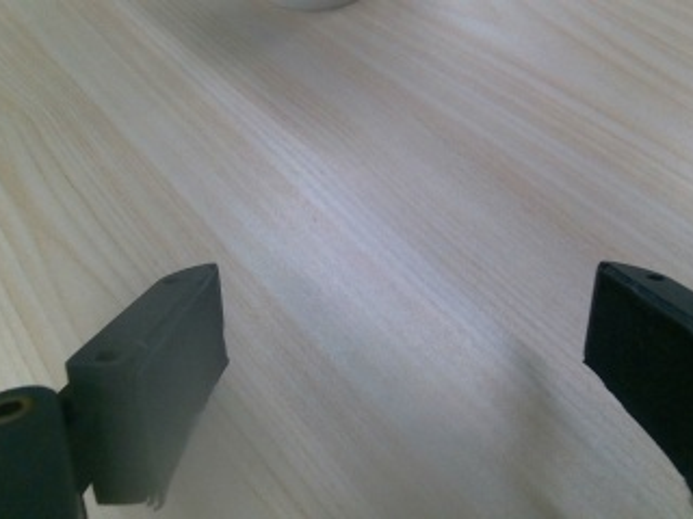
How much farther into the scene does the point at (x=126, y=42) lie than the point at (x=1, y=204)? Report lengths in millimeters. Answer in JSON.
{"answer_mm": 30}
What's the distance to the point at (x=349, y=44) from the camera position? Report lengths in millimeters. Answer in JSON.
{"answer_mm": 174}
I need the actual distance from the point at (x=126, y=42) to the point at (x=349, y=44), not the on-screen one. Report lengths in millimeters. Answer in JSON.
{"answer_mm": 85}
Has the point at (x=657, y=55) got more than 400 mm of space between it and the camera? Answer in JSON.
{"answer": false}
